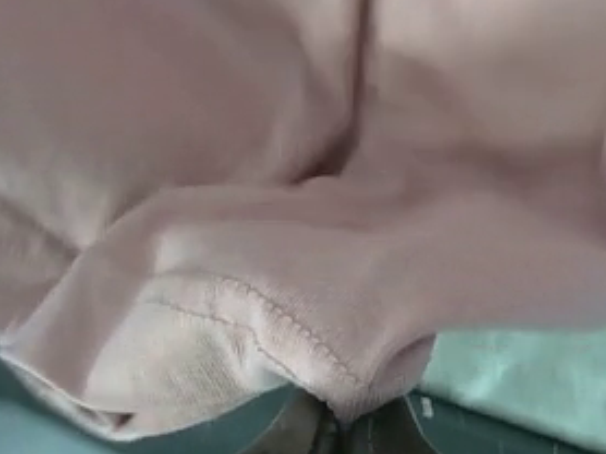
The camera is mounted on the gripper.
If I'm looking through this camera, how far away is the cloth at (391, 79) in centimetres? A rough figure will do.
20

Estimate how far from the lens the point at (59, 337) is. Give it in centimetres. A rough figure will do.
17

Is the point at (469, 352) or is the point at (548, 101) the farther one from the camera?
point at (469, 352)

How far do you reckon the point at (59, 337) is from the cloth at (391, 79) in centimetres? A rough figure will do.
9

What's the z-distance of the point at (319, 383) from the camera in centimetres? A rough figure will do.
12

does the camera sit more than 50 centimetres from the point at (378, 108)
No

